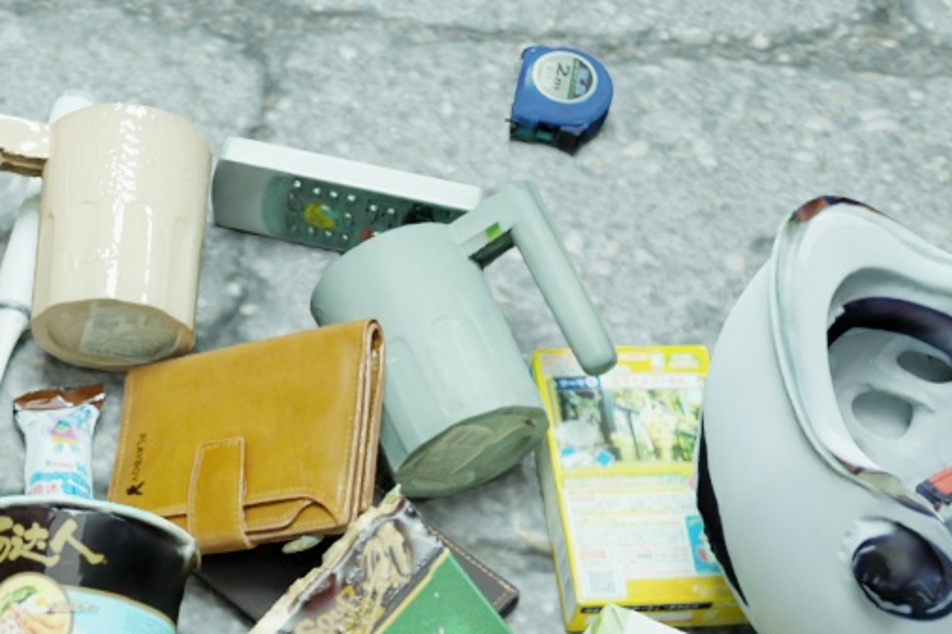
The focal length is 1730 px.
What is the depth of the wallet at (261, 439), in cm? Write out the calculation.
Opposite edges: (117, 437), (378, 437)
Real size across the line of sight: about 11.8 cm
Apparent size = 378 - 117 = 261 px
Depth = focal length * real size / apparent size = 1730 * 11.8 / 261 = 78.2 cm
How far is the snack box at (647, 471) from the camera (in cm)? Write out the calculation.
Opposite edges: (629, 347), (668, 624)
Real size across the line of sight: about 13.1 cm
Apparent size = sqrt((668 - 629)^2 + (624 - 347)^2) = 280 px
Depth = focal length * real size / apparent size = 1730 * 13.1 / 280 = 80.9 cm
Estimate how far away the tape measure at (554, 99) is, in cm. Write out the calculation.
Opposite edges: (575, 49), (554, 147)
Real size across the line of sight: about 5.4 cm
Apparent size = sqrt((575 - 554)^2 + (147 - 49)^2) = 100 px
Depth = focal length * real size / apparent size = 1730 * 5.4 / 100 = 93.4 cm
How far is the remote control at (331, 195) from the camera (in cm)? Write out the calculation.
Opposite edges: (217, 156), (472, 209)
Real size across the line of sight: about 13.2 cm
Apparent size = sqrt((472 - 217)^2 + (209 - 156)^2) = 260 px
Depth = focal length * real size / apparent size = 1730 * 13.2 / 260 = 87.8 cm
